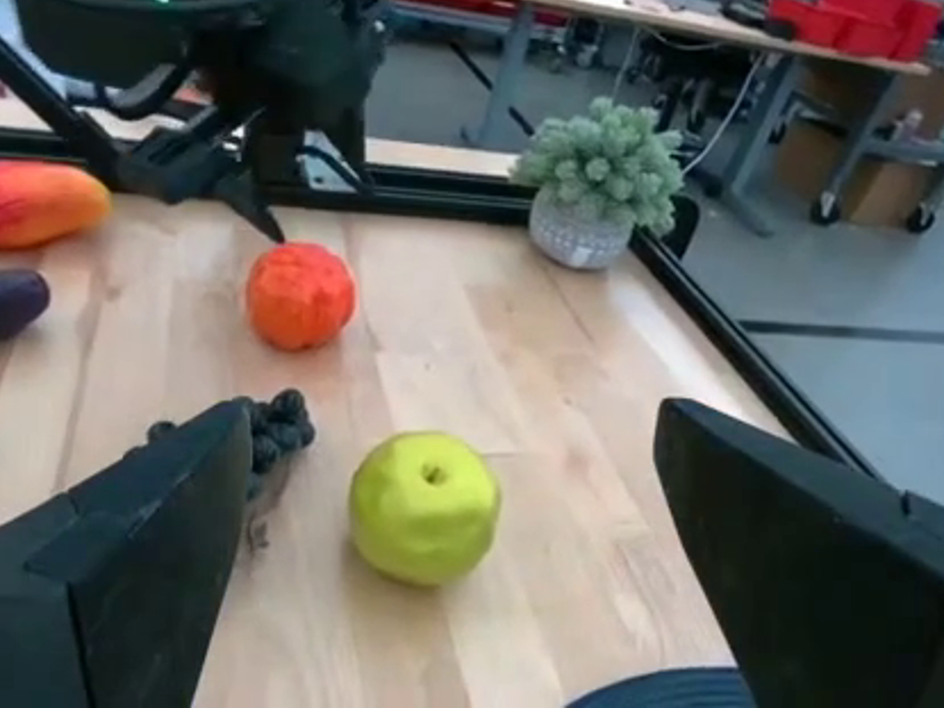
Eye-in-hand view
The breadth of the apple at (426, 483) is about 7.1 cm.
